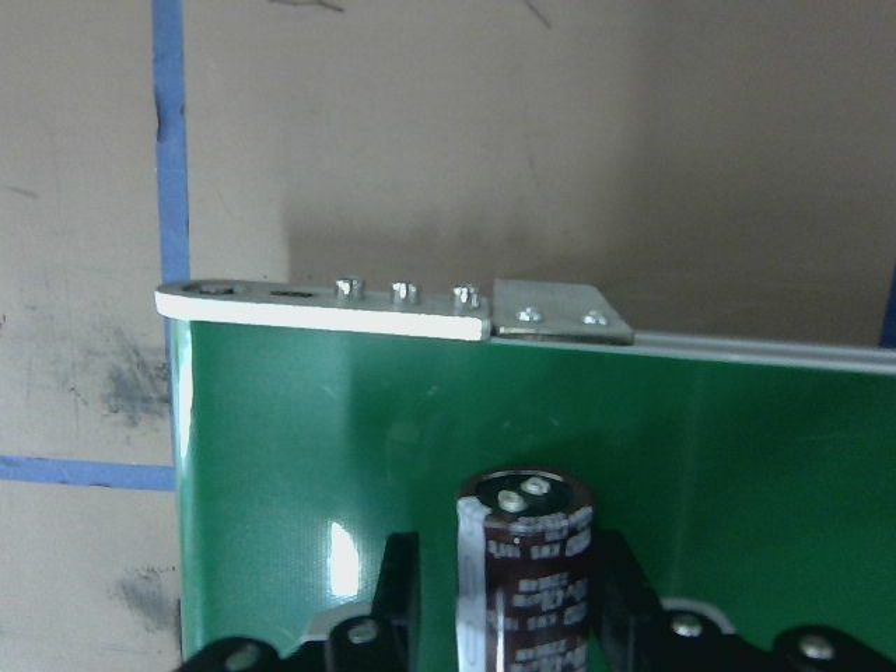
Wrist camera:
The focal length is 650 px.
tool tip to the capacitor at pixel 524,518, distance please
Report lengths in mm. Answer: 34
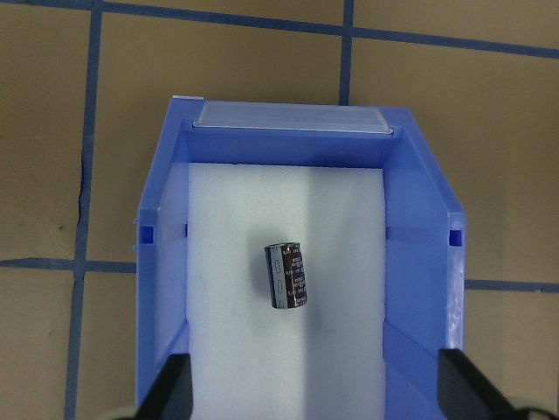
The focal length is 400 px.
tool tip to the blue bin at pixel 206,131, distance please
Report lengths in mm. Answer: 212
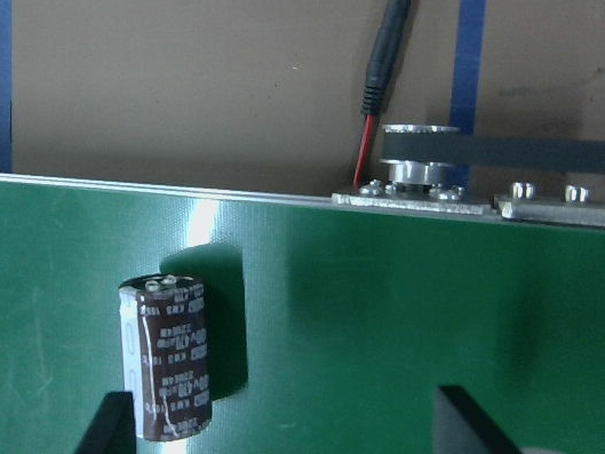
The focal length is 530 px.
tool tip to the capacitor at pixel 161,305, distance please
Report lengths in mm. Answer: 49
